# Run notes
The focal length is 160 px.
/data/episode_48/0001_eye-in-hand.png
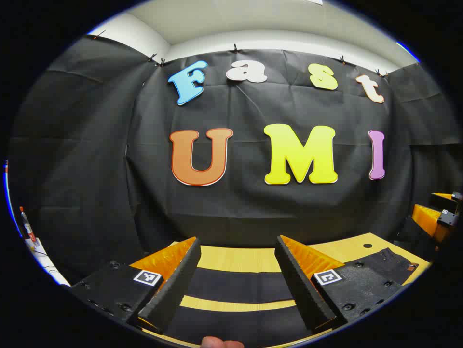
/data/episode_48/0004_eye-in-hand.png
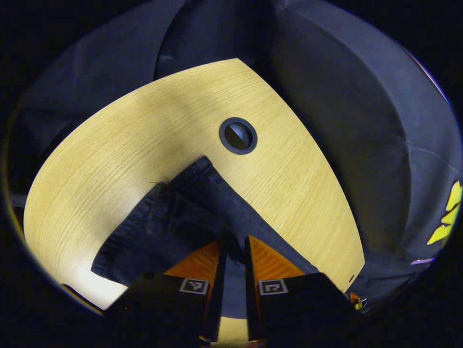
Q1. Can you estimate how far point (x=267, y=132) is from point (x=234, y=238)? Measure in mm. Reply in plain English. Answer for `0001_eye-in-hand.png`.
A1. Measured in 3D, the distance from point (x=234, y=238) to point (x=267, y=132) is 551 millimetres.

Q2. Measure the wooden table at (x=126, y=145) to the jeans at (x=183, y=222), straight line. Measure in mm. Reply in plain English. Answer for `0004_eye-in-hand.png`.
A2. Measured point to point, the wooden table at (x=126, y=145) and the jeans at (x=183, y=222) are 112 millimetres apart.

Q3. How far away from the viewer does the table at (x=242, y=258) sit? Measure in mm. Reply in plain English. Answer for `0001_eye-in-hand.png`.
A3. The table at (x=242, y=258) lies at roughly 527 millimetres from the camera.

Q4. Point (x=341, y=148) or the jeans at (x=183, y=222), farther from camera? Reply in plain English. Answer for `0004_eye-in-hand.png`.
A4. Given point (x=341, y=148) and the jeans at (x=183, y=222), the farther one from the lens is point (x=341, y=148).

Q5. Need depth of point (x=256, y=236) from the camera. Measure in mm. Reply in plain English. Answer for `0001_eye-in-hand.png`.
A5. Looking through the camera, point (x=256, y=236) is about 635 millimetres away.

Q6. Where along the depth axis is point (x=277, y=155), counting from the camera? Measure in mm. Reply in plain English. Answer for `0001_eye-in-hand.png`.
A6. Point (x=277, y=155) lies at roughly 626 millimetres from the camera.

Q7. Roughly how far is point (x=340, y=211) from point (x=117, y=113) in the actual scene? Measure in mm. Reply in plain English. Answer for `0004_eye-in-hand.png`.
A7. The distance from point (x=340, y=211) to point (x=117, y=113) is 484 millimetres.

